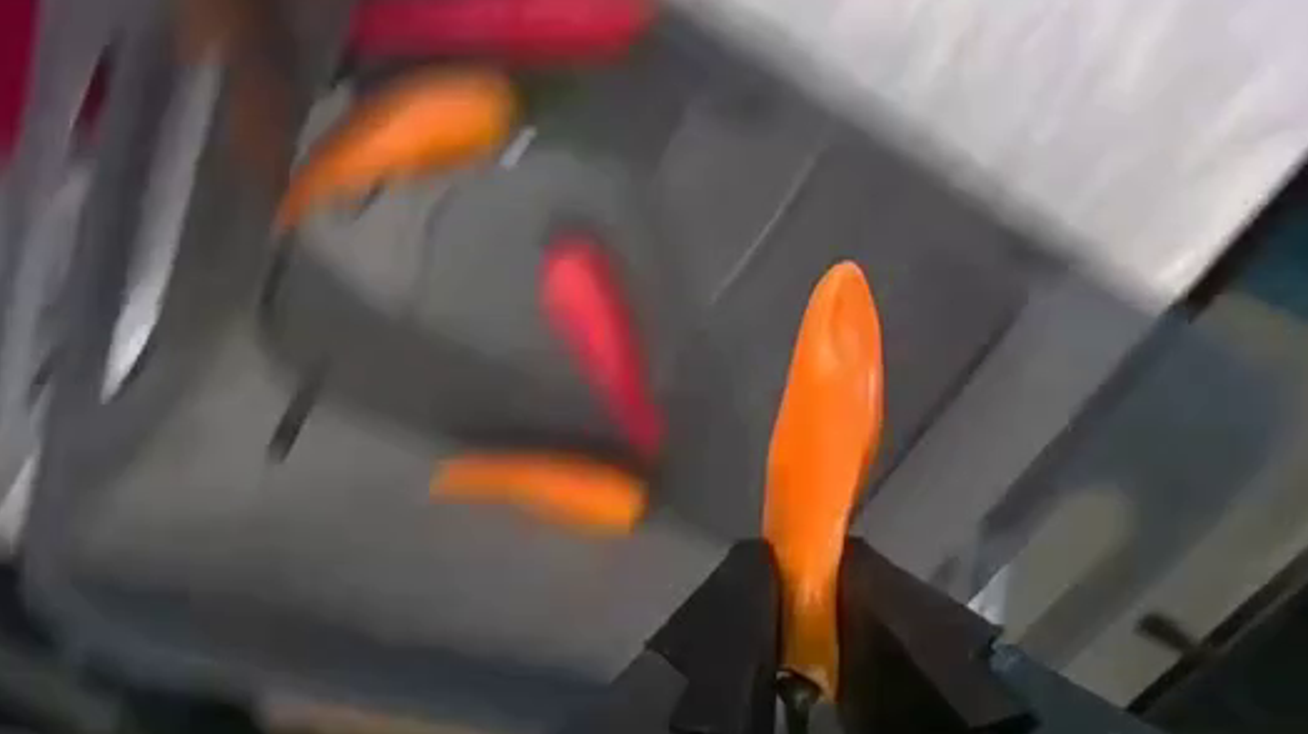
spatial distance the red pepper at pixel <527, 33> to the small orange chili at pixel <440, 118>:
2.5 centimeters
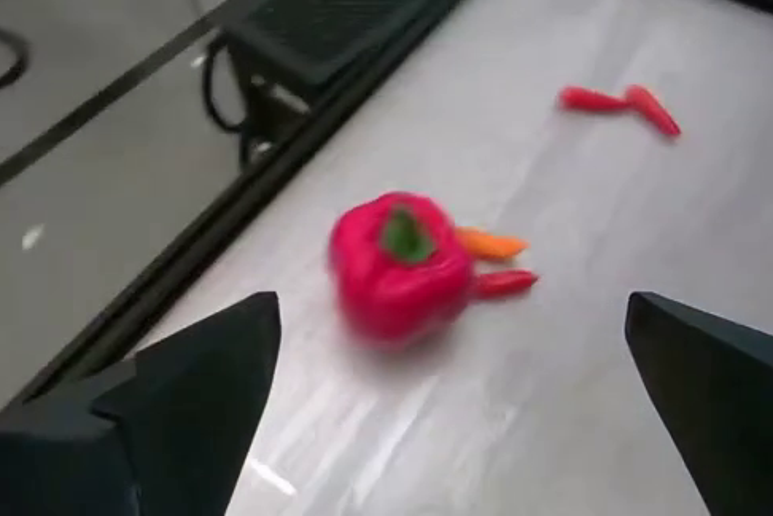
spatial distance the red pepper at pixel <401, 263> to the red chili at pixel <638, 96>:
27.5 centimeters
